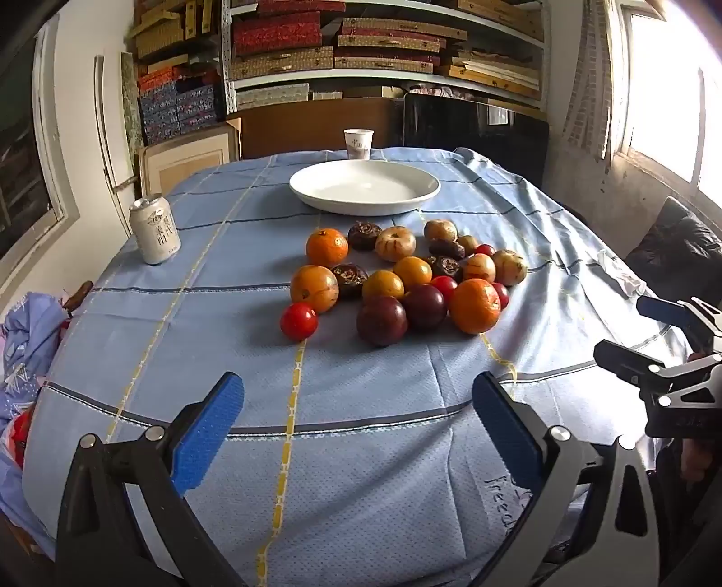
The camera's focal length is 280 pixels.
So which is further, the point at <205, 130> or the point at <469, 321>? The point at <205, 130> is further away.
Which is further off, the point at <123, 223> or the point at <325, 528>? Farther: the point at <123, 223>
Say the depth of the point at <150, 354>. The depth is 20.7 centimeters.
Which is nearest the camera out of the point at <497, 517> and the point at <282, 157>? It's the point at <497, 517>.
